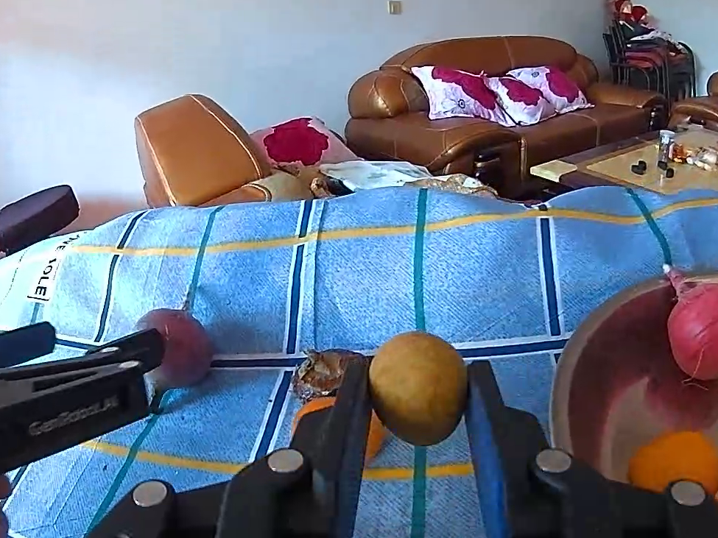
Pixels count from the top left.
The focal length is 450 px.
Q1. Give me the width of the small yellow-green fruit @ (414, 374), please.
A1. ~0.9 inches

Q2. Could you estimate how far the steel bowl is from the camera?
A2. ~8.5 inches

